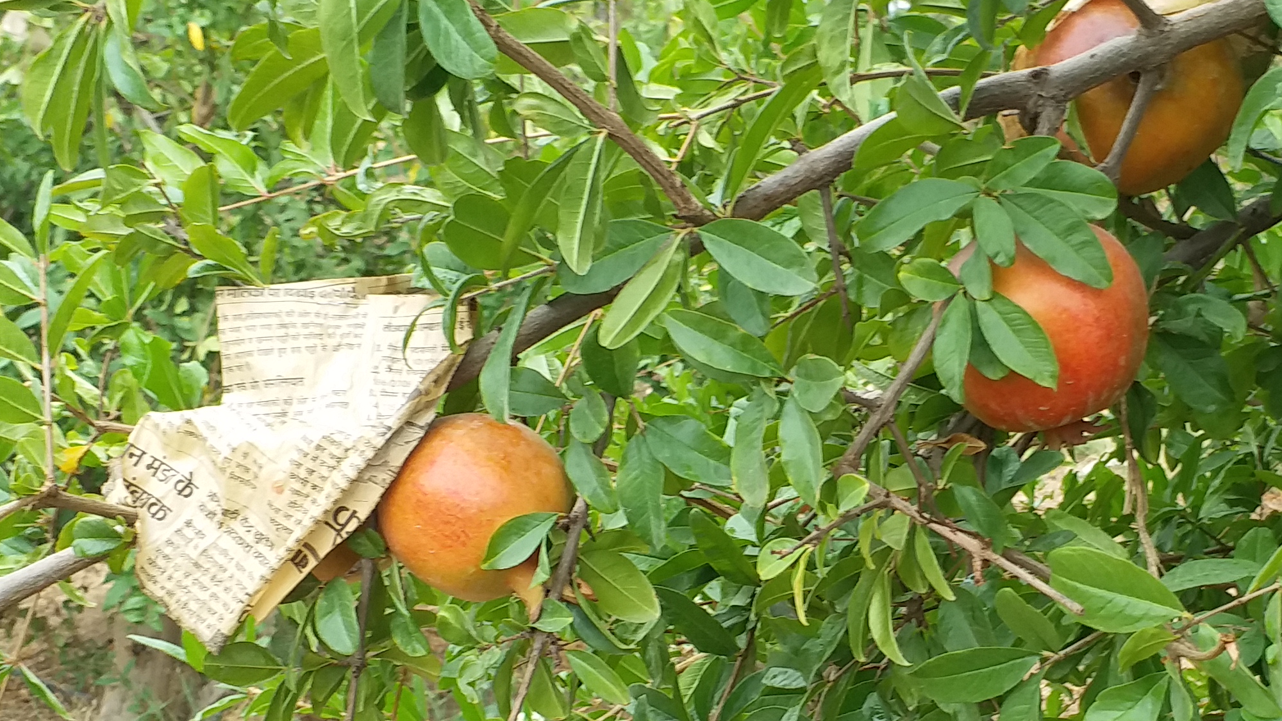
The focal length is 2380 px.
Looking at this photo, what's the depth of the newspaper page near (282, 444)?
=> 83.8 centimetres
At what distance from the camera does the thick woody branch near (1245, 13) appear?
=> 90.2 centimetres
